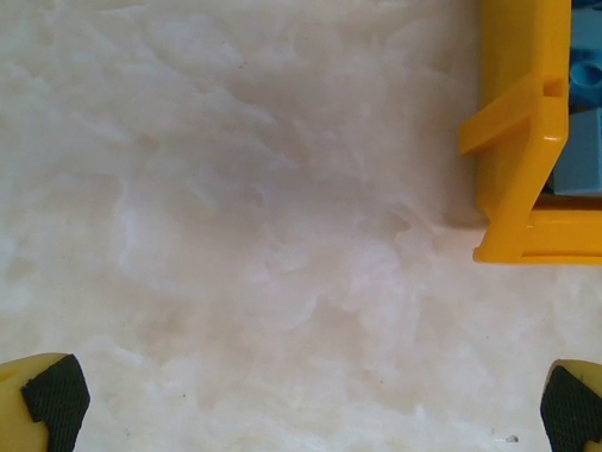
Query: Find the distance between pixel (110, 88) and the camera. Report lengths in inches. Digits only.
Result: 8.6
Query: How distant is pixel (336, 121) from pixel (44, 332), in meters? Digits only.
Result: 0.162
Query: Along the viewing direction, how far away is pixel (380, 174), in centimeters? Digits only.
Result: 21.9
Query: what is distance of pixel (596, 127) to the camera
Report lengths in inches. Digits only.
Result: 6.9
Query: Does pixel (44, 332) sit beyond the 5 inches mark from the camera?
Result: Yes
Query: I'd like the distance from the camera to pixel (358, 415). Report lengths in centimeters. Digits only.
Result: 21.0
